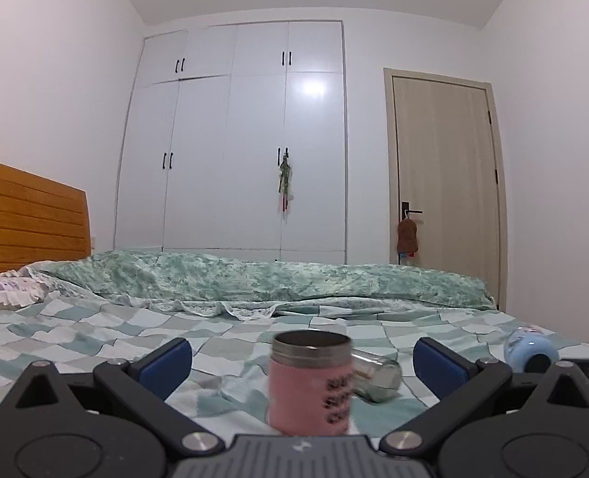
* **foreground pick, the spot at pixel column 528, row 203 vs the spot at pixel column 416, row 412:** The spot at pixel column 416, row 412
* **estimated depth of the spot at pixel column 426, row 64:** 2.40 m
* **range the spot at pixel column 205, row 53 to the spot at pixel column 462, row 415:** 2.98 m
* **the spot at pixel column 397, row 184 range from camera:** 2.33 m
* **the spot at pixel column 462, row 415 z-depth:** 0.07 m
* **camera proximity the spot at pixel column 205, row 53 vs the spot at pixel column 554, row 369:** The spot at pixel column 554, row 369
* **d(the spot at pixel column 416, row 412, the spot at pixel column 528, row 203):** 2.28 m
